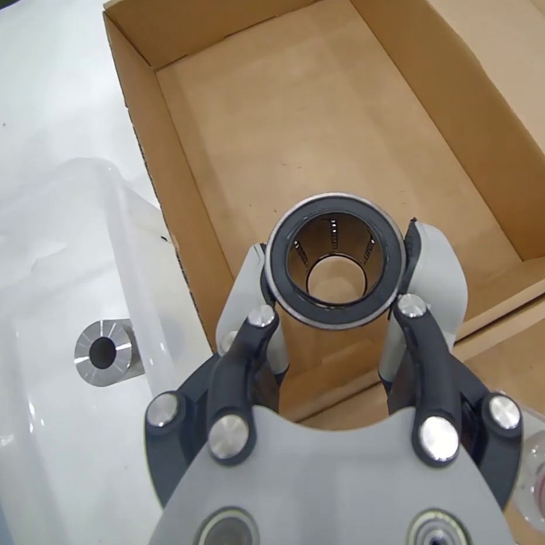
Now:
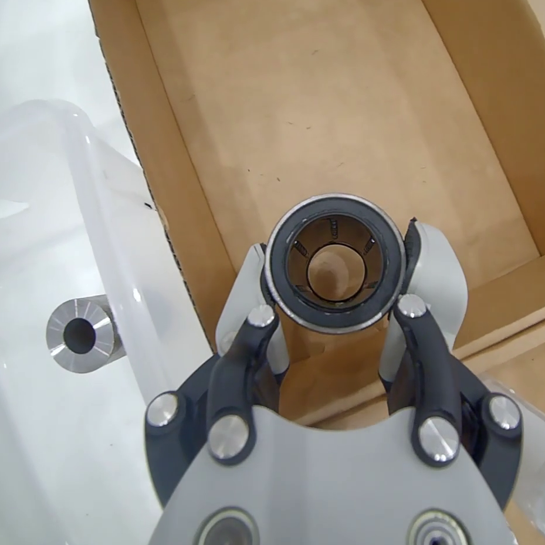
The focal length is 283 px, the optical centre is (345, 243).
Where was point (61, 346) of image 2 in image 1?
[85, 357]
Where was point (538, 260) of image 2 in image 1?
[521, 264]
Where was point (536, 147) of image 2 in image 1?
[497, 163]
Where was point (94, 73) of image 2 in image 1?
[125, 138]
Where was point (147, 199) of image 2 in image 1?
[164, 232]
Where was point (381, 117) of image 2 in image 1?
[362, 153]
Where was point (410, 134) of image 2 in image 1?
[388, 164]
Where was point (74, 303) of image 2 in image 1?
[100, 323]
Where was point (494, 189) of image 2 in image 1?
[470, 205]
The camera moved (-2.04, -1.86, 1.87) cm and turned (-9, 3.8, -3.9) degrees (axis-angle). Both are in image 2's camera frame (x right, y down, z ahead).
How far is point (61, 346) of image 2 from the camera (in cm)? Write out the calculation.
In image 1: (85, 357)
Lens distortion: too large to triangulate
Estimated depth ≈ 13.4 cm
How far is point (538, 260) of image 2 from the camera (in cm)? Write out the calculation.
In image 1: (521, 264)
Lens distortion: too large to triangulate
Estimated depth ≈ 18.6 cm
